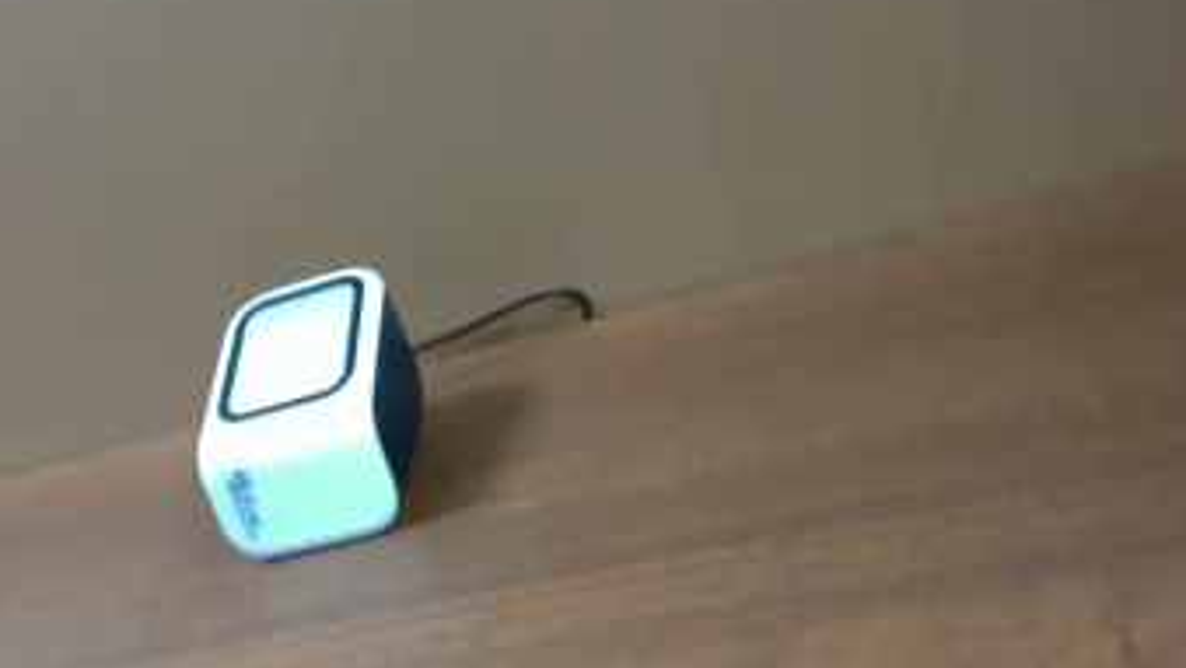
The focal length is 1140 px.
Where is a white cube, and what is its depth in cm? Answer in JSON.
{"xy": [309, 438], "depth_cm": 50.1}
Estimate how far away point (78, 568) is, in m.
0.593
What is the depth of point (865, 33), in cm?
56.0
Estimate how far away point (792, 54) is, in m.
0.569
